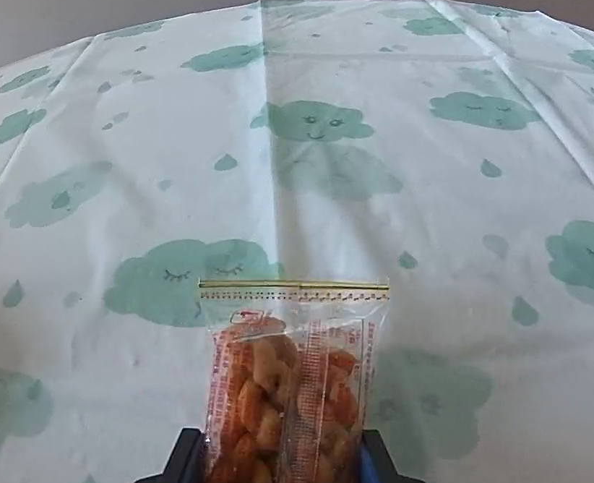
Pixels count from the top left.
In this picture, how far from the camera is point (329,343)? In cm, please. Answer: Roughly 12.0 centimeters.
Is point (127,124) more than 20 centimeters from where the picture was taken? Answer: Yes.
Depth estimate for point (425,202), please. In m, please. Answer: Approximately 0.194 meters.
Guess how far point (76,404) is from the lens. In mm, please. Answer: Looks like 137 millimeters.
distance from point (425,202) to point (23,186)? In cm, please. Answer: About 22.5 centimeters apart.
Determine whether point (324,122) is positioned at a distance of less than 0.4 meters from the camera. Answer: Yes.
